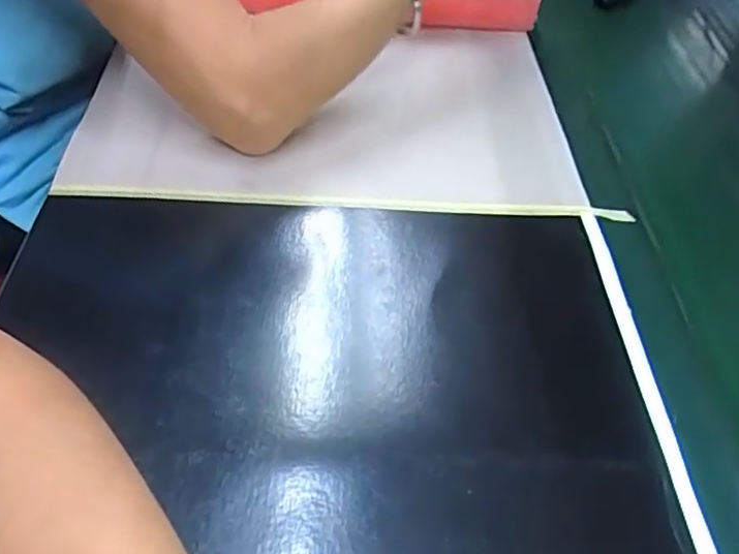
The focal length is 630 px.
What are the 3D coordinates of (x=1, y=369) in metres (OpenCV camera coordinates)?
(-0.143, 0.036, 0.246)

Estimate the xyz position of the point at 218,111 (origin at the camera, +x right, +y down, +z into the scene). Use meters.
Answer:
(-0.100, -0.110, 0.417)

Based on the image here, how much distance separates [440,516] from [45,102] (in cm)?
49.9

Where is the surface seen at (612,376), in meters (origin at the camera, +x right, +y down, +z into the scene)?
(0.133, 0.055, 0.343)

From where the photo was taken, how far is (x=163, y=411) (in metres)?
0.32

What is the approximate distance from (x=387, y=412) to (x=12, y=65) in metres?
0.44

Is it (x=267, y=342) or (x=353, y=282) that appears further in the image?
(x=353, y=282)

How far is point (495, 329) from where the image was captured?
368mm

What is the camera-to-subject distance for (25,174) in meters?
0.59

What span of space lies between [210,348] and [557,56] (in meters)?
0.49

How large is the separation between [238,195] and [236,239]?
37 millimetres

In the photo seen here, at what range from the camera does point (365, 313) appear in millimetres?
371

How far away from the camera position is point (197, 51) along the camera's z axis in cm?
38.4

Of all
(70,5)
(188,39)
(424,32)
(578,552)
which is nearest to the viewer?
(578,552)

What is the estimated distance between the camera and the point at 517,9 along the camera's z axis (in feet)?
1.91

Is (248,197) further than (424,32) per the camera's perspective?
No

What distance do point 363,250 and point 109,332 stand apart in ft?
0.52

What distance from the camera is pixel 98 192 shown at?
0.42 meters

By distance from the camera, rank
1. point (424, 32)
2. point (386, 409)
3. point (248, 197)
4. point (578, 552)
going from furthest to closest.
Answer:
point (424, 32) → point (248, 197) → point (386, 409) → point (578, 552)

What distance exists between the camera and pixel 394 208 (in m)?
0.44

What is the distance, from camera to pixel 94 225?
1.352 feet

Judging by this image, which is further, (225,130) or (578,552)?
(225,130)

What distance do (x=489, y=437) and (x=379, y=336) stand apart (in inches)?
3.28
